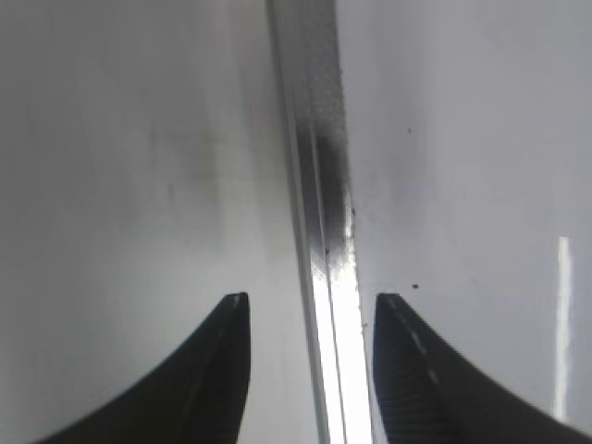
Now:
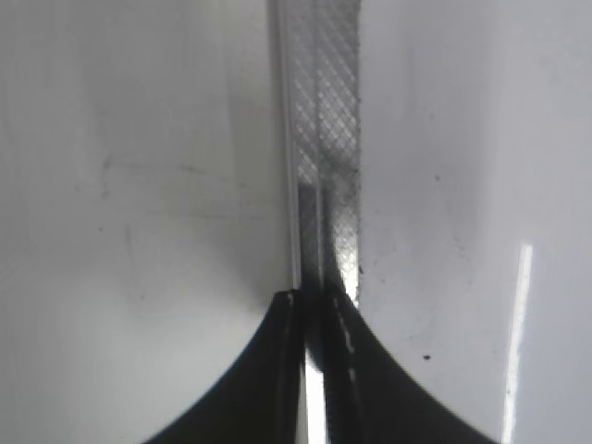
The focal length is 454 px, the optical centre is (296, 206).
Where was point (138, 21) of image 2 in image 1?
[183, 45]
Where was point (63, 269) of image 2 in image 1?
[129, 239]
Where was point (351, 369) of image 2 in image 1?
on the gripper
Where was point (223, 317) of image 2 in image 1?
[254, 278]
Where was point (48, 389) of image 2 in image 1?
[118, 339]
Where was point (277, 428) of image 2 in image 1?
on the gripper
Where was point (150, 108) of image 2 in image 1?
[193, 110]
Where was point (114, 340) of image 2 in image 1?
[169, 298]
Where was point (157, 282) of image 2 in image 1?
[202, 249]
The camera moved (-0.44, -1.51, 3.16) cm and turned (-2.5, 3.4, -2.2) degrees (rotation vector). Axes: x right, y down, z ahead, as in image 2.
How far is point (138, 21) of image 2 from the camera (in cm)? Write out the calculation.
Same point in image 1: (183, 45)
Lens distortion: small
Without the rotation = (183, 45) rotated by (2.5, -3.4, 2.2) degrees = (159, 15)
Parallax in x = 159 - 138 = 21 px
Pixels from centre = 159 - 296 = -137 px
Depth = (focal length · move right - pixels from centre · move ahead) / parallax = (454 · (-0.44) - (-137) · 3.16) / 21 = (-199.76 - (-432.92)) / 21 = 233.16 / 21 = 11.1 cm
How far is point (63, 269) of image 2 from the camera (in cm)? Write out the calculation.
Same point in image 1: (129, 239)
Lens distortion: small
Without the rotation = (129, 239) rotated by (2.5, -3.4, 2.2) degrees = (97, 213)
Parallax in y = 213 - 269 = -56 px
Pixels from centre = 213 - 206 = 7 px
Depth = (focal length · move down - pixels from centre · move ahead) / parallax = (454 · (-1.51) - 7 · 3.16) / (-56) = (-685.54 - 22.12) / (-56) = -707.66 / (-56) = 12.6 cm
